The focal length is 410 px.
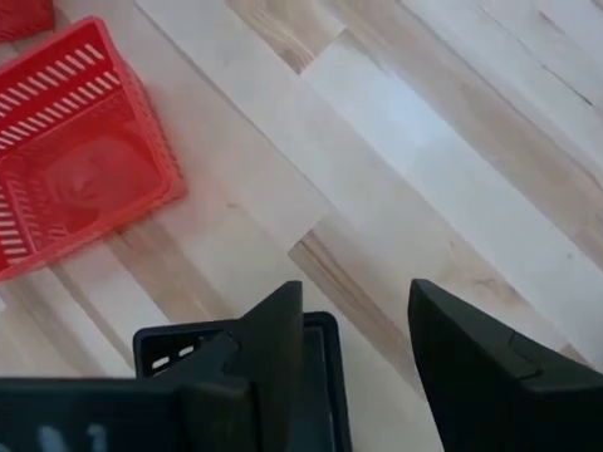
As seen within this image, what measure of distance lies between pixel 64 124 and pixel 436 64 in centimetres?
26.0

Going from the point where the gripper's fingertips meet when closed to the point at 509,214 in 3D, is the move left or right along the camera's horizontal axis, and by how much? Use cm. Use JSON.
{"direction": "right", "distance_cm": 11.2}

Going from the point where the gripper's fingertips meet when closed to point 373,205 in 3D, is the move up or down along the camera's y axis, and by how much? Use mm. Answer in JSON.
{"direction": "up", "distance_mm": 32}

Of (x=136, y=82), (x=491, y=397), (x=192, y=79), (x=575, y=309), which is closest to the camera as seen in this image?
(x=491, y=397)

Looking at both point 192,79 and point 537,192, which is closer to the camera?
point 537,192

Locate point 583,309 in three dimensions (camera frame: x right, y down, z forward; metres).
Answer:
(0.167, 0.050, 0.232)

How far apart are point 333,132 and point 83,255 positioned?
7.68 inches

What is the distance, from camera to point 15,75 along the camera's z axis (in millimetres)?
247

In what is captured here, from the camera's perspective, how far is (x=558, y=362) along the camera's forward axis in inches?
2.39

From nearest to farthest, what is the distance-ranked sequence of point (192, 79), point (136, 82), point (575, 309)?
1. point (575, 309)
2. point (136, 82)
3. point (192, 79)

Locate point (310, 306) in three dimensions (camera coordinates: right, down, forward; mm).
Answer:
(6, 52, 262)

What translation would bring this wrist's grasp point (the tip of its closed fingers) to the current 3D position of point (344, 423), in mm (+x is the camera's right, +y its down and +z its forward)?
(11, 100, 135)

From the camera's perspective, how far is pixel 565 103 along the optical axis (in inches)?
9.43

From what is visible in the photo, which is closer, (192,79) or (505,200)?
(505,200)

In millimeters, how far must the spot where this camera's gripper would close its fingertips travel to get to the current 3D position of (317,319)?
155

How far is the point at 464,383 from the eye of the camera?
2.81 inches

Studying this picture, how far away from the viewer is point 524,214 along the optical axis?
241mm

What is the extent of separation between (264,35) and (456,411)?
265 millimetres

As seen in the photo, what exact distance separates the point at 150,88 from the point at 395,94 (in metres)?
0.17

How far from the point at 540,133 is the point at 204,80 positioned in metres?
0.22

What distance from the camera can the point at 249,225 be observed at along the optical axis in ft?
0.89

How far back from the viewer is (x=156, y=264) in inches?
11.12

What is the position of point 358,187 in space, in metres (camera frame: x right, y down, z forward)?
(0.037, -0.025, 0.260)

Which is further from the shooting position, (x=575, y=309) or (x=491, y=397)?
(x=575, y=309)

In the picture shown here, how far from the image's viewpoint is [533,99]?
0.798 feet

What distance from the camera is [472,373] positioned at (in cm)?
6.8

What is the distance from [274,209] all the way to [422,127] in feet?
0.36
